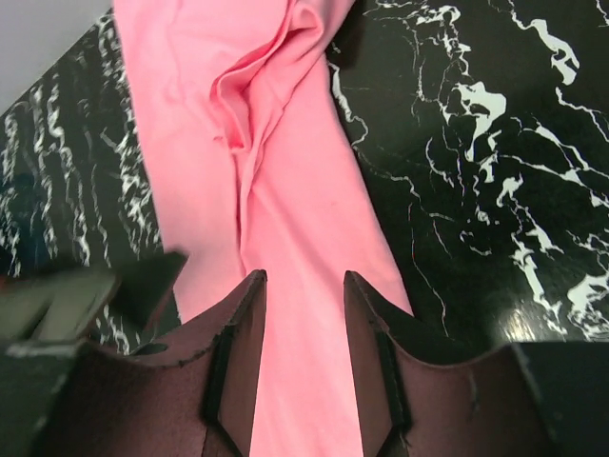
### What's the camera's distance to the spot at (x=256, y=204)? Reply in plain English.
322 mm, roughly.

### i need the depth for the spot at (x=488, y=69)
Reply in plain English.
Roughly 259 mm.

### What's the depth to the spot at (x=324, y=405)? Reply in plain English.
273 mm, roughly.

